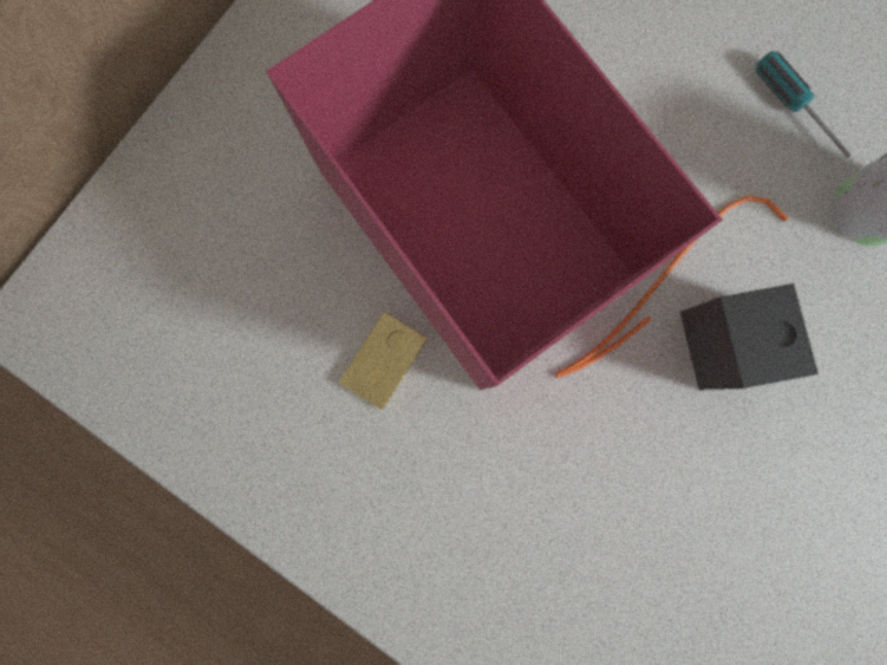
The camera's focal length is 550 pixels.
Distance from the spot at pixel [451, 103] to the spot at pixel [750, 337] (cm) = 33.0
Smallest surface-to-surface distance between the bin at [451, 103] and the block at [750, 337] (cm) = 5.0
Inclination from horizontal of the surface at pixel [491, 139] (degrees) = 0
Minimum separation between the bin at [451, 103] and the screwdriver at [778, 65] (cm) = 21.0
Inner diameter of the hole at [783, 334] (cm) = 2.0
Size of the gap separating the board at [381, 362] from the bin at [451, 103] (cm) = 1.1
